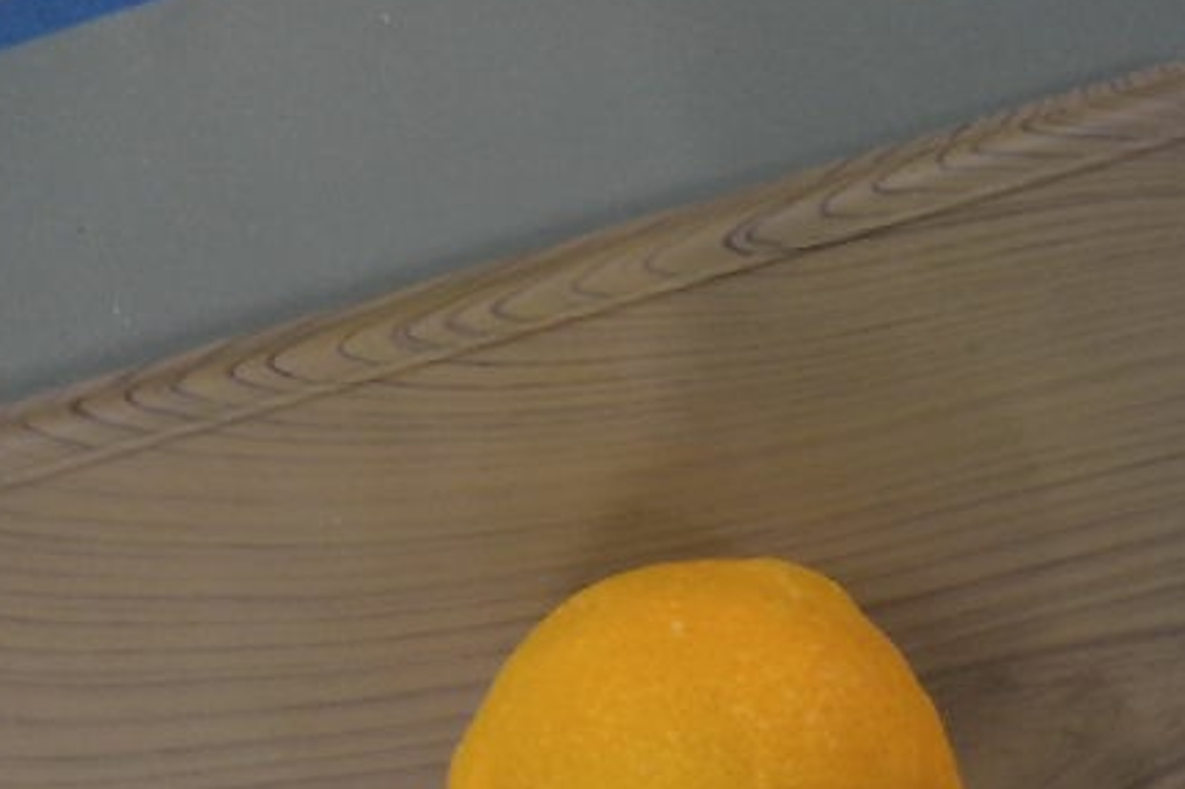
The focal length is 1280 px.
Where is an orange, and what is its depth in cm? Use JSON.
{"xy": [705, 735], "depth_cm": 15.5}
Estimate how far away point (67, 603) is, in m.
0.206
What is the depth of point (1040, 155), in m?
0.220
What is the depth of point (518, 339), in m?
0.210
